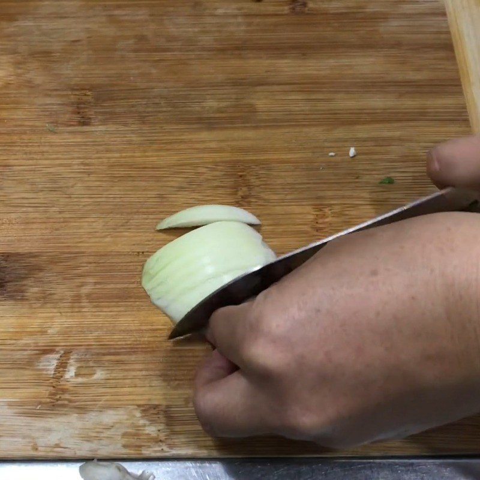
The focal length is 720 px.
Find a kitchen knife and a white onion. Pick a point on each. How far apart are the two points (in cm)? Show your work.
Kitchen knife: at (305, 252), depth ≈ 39.3 cm
White onion: at (201, 264), depth ≈ 41.4 cm
Difference in the image plane ≈ 5.8 cm
Depth difference = 41.4 − 39.3 = 2.1 cm
Total distance = √(difference in the image plane² + depth difference²) = √(5.8² + 2.1²) = 6.2 cm
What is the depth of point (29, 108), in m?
0.474
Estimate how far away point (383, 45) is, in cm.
49.4
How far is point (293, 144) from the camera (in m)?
0.468
